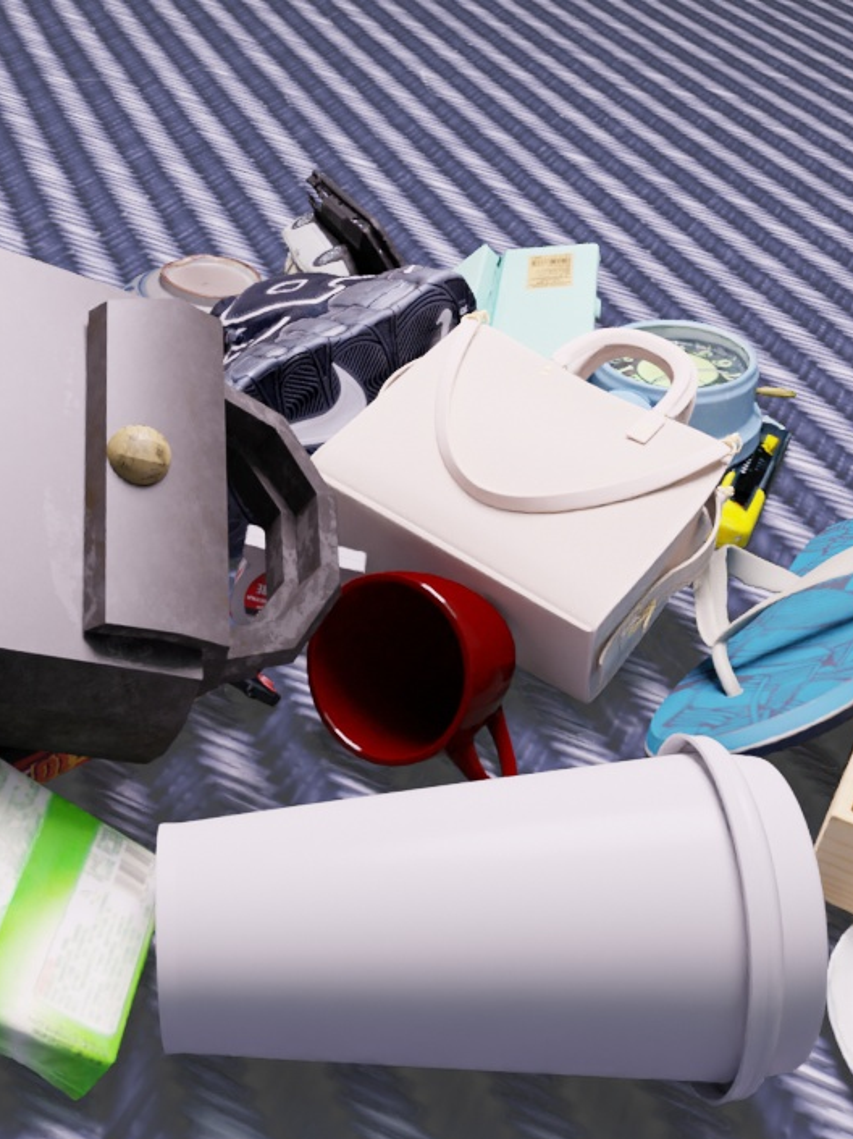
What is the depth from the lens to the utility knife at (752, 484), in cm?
92.9
